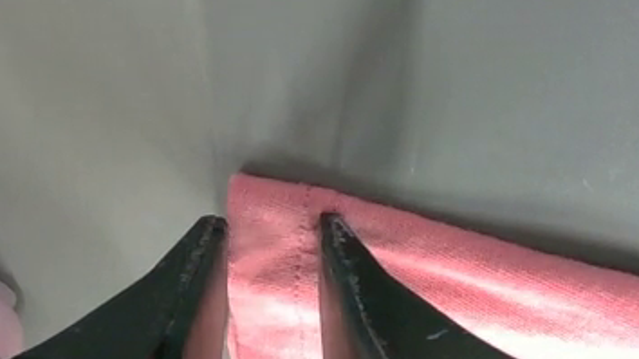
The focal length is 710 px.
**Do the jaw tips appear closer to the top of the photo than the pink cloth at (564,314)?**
Yes.

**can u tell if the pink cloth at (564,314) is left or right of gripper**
Right, that's it.

